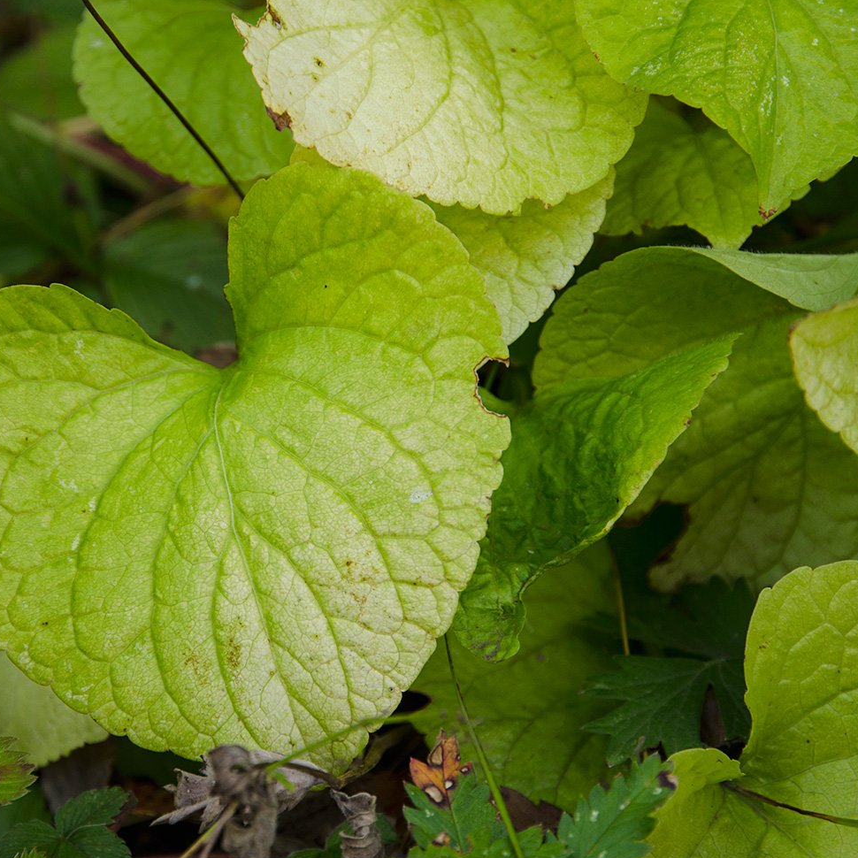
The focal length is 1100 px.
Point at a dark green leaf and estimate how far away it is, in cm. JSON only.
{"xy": [574, 480], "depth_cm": 16.1}
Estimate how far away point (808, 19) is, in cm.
16.2
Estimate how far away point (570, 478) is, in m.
0.161
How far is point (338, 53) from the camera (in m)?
0.161
